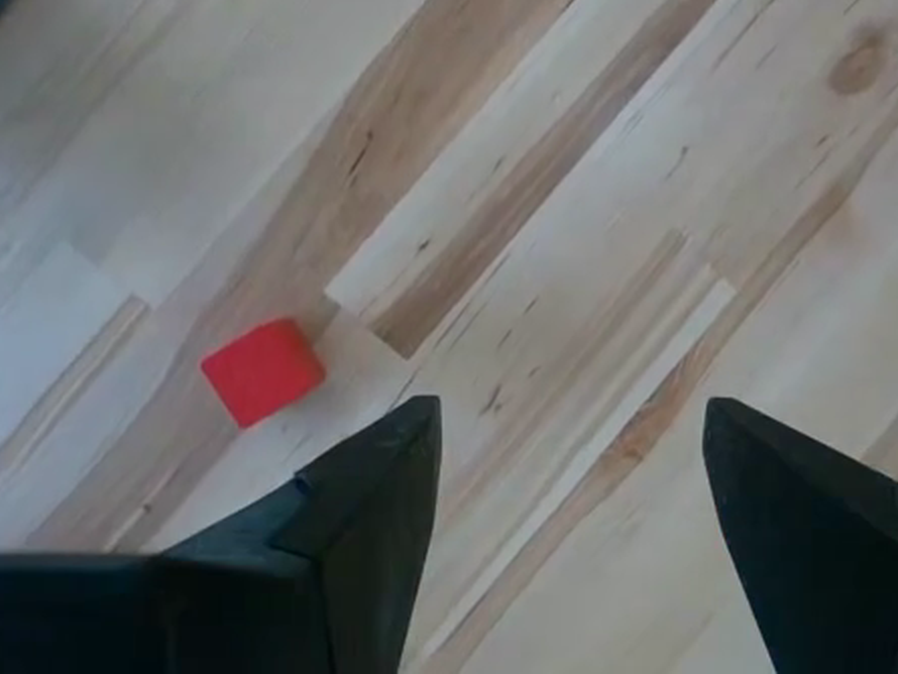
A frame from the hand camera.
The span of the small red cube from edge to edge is 1.4 in.
